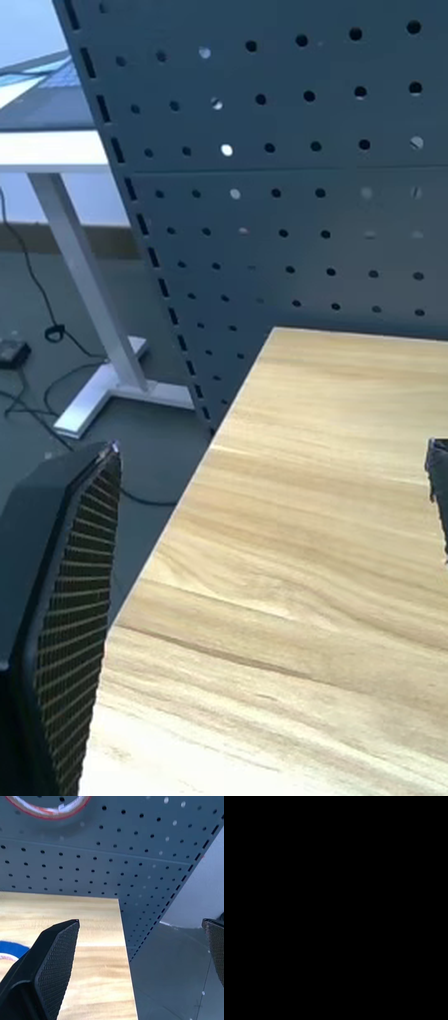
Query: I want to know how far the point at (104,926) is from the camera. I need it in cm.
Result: Around 31.4cm.
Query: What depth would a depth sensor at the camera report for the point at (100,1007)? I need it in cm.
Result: Around 22.5cm.
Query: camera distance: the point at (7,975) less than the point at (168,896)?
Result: Yes.
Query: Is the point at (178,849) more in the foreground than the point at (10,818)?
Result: No.
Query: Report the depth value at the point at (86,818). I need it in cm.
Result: Around 23.4cm.
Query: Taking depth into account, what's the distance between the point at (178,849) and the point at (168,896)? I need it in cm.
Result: Around 13.2cm.
